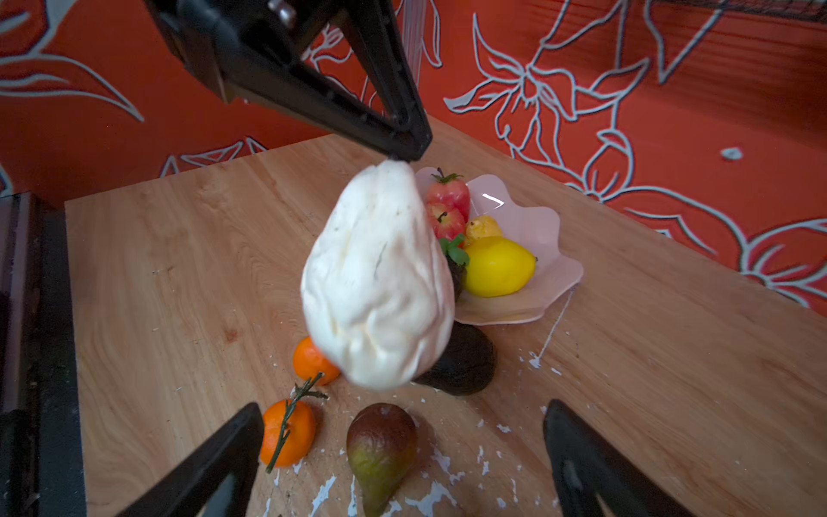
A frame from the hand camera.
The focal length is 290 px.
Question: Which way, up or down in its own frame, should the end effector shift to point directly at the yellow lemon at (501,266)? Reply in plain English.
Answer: For pointing at the yellow lemon at (501,266), the required vertical shift in gripper coordinates is down.

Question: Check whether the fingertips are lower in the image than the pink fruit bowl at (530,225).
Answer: Yes.

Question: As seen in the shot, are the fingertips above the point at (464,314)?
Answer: No.

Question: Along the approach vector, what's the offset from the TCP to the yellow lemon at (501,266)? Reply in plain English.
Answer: In the pointing direction, the distance still to close between the jaws and the yellow lemon at (501,266) is 8.1 inches.

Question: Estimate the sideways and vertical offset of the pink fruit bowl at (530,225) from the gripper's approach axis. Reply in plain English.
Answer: Aligning the claw with the pink fruit bowl at (530,225) in the end effector's frame takes 6.6 inches right and 2.2 inches down.

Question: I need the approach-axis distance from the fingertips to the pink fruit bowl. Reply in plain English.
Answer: Along the tool axis, the pink fruit bowl sits beyond the tool tip by 12.0 inches.

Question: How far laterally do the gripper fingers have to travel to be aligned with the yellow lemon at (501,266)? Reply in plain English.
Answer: The off-center distance of the yellow lemon at (501,266) from the gripper centerline is 3.9 inches right.

